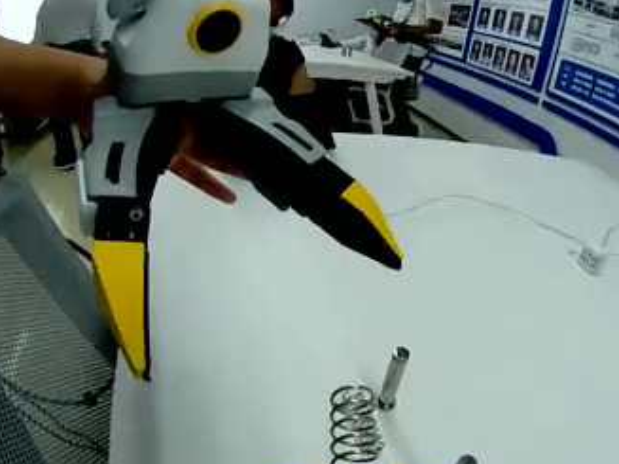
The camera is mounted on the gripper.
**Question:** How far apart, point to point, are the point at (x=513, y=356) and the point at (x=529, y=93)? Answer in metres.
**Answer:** 3.053

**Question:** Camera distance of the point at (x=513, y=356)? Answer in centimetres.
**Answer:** 32.7

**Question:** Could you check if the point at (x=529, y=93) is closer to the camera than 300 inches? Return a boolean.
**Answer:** true

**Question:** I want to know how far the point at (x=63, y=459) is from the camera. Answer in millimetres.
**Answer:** 229

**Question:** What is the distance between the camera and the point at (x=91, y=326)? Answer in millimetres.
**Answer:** 324

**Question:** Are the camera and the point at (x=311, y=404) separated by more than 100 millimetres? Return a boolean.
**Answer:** true

